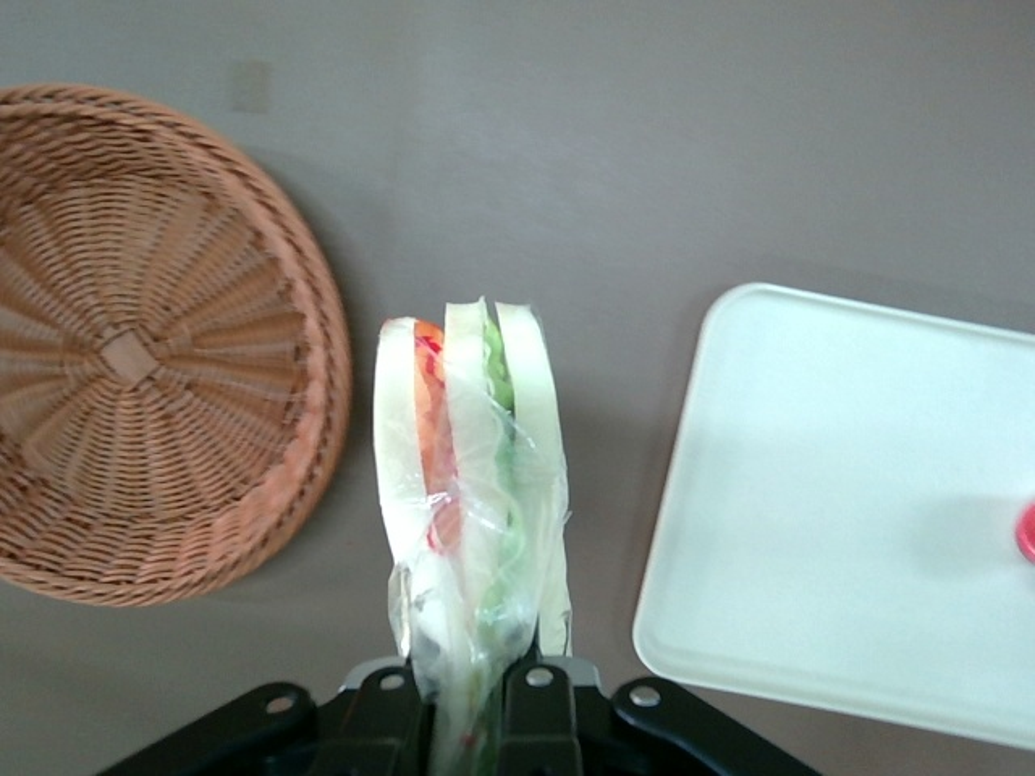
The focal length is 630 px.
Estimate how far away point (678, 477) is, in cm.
40.3
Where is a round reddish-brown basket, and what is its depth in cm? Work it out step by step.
Location: (178, 367)
Edges: (175, 112), (175, 598)
Apparent span = 598 − 112 = 486 px
Actual span ≈ 27.4 cm
Depth = focal length × actual span / apparent span = 630 × 27.4 / 486 = 35.5 cm
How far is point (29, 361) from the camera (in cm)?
39.4
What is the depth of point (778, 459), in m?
0.399
